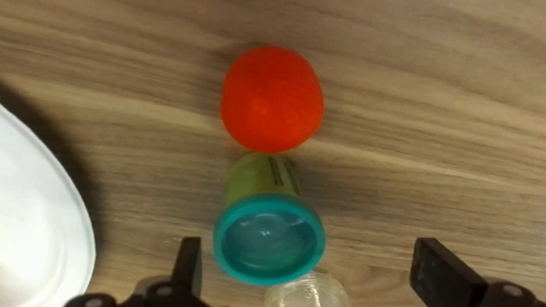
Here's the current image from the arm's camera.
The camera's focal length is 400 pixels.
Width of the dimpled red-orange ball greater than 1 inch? yes
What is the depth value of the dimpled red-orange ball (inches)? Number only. 5.9
